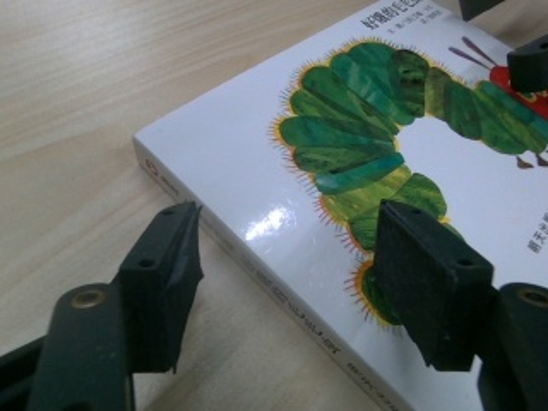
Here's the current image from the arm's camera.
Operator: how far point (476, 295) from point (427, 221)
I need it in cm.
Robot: Around 2.0 centimeters, point to point.
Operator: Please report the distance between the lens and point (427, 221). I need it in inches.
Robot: That's 3.3 inches.
